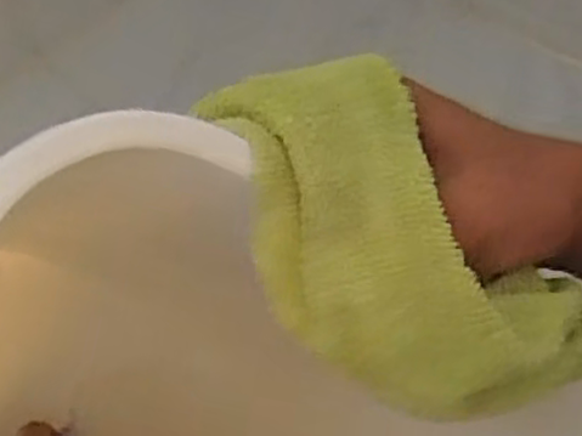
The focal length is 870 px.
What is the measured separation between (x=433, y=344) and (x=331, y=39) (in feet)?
2.703

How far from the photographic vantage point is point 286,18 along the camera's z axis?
1071 millimetres

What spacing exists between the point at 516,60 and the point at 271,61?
29.3cm

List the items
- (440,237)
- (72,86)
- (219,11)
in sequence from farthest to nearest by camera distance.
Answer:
(219,11) → (72,86) → (440,237)

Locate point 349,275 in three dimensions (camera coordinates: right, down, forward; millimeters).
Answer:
(17, 16, 248)

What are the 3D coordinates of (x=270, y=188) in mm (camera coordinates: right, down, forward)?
(-6, -8, 249)

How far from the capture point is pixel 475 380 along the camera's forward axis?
254 mm

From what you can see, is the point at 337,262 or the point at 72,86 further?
the point at 72,86

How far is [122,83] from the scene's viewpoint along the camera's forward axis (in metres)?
0.939

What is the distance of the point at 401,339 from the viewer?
0.835 ft

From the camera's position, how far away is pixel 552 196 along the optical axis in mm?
273

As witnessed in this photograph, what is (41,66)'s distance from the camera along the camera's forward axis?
34.17 inches

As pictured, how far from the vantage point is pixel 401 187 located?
24.0 cm

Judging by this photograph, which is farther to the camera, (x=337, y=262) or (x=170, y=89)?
(x=170, y=89)

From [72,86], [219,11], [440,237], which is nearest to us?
[440,237]

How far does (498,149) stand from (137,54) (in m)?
0.717

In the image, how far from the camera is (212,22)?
103.1 cm

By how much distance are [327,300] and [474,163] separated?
0.062 meters

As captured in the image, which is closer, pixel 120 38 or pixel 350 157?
pixel 350 157

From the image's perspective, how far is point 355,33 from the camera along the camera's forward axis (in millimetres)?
1038

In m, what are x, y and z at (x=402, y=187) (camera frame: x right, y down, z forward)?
(0.031, -0.008, 0.240)

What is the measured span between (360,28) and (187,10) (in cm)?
20.4

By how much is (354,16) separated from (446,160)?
0.808 metres
